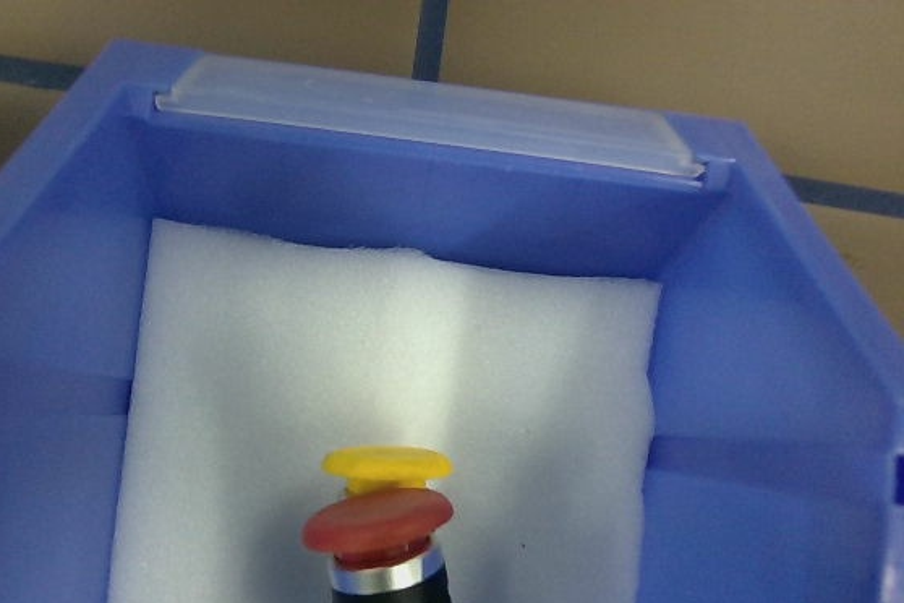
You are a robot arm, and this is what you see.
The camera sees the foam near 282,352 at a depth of 0.246 metres.
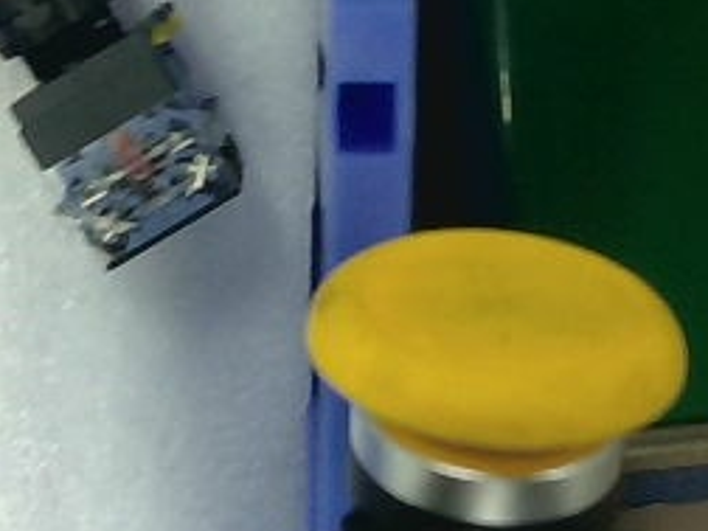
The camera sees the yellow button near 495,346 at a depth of 0.125 metres.
